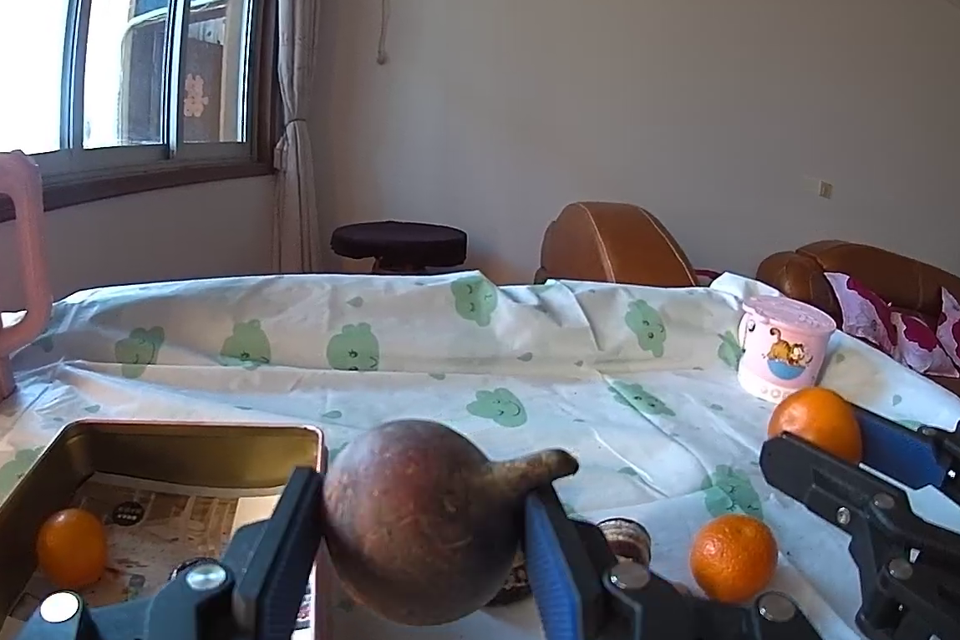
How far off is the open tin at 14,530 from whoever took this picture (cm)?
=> 16.7 cm.
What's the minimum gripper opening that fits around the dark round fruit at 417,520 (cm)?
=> 4.3 cm.
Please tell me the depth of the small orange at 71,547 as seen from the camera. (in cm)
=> 17.2 cm.
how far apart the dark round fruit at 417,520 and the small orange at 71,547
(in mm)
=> 178 mm.
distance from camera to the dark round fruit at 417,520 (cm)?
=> 9.4 cm.
